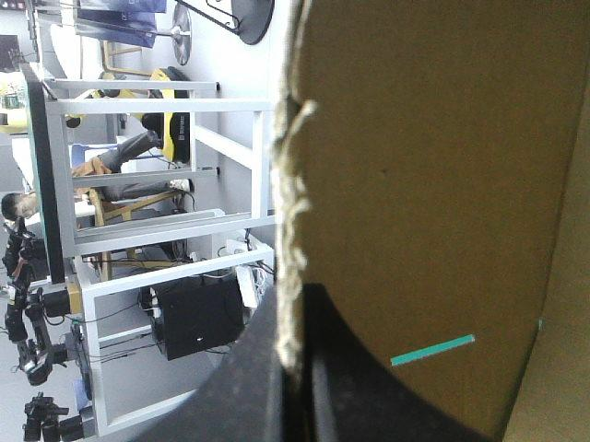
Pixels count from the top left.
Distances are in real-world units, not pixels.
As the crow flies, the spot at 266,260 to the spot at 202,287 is 0.34 metres.
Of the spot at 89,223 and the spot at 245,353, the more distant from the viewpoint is the spot at 89,223.
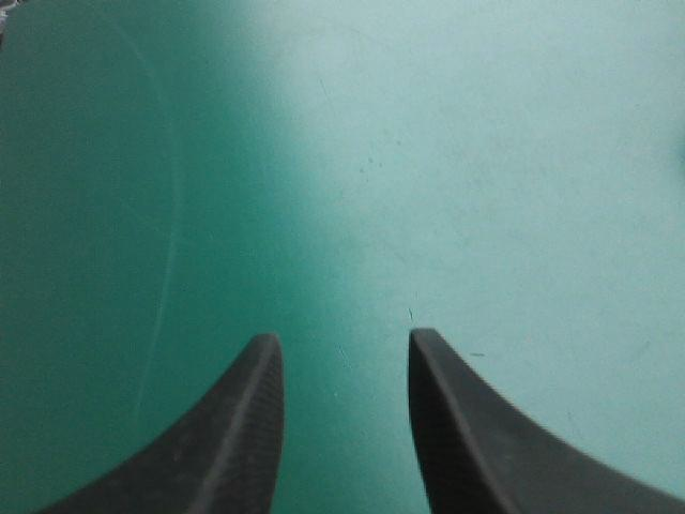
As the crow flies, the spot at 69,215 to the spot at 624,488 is 0.48 metres.
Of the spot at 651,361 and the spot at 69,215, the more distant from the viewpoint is the spot at 69,215.
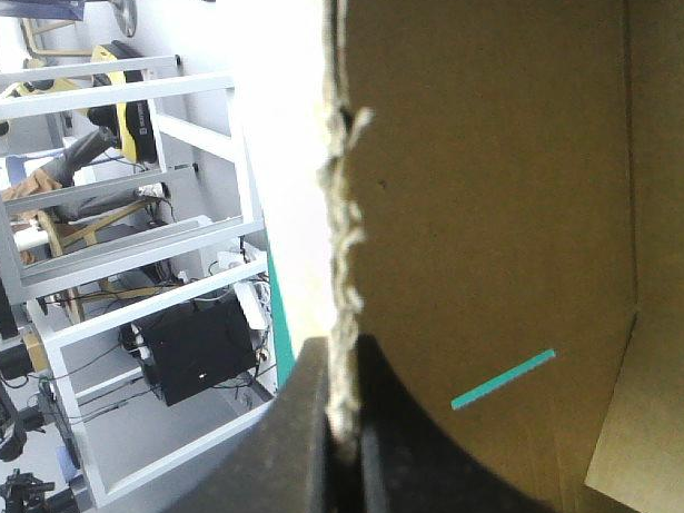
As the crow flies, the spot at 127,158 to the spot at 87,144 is 0.28 metres.
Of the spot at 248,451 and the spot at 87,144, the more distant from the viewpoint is the spot at 87,144.
